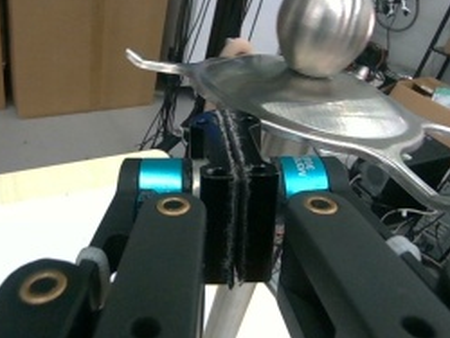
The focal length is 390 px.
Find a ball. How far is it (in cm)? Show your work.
Pixel: (324, 13)
Edge pixels: (278, 22), (375, 22)
Size in pixels = 375 - 278 = 97 px
Physical size ≈ 3.2 cm
Distance from the camera = focal length × physical size / size in pixels = 390 × 3.2 / 97 = 12.9 cm
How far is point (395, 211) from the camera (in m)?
1.523
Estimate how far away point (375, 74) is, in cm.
293.6
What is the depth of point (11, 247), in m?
0.528
